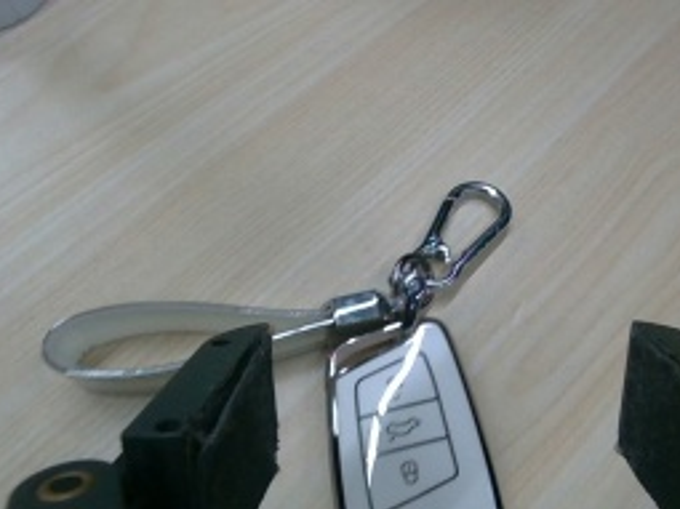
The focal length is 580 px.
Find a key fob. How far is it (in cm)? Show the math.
Pixel: (414, 481)
Endpoints: (334, 476), (481, 439)
Size in the image = √((481 - 334)² + (476 - 439)²) = 152 px
Real size ≈ 3.7 cm
Distance from the camera = focal length · real size / size in the image = 580 · 3.7 / 152 = 14.1 cm
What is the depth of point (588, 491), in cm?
15.4
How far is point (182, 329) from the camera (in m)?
0.17
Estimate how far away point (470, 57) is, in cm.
22.0
